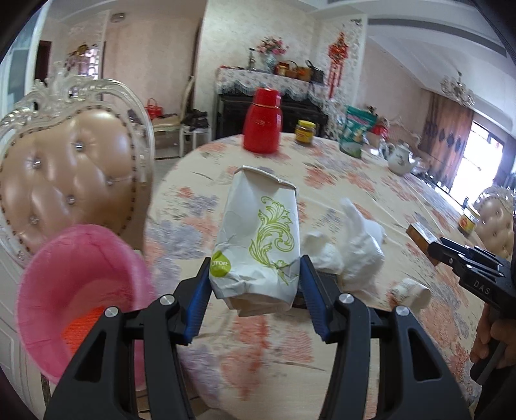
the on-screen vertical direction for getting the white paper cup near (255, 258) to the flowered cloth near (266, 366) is down
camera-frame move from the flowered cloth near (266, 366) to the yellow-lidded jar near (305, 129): 0.211 m to the right, 0.549 m up and 0.663 m forward
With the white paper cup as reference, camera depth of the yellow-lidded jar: farther.
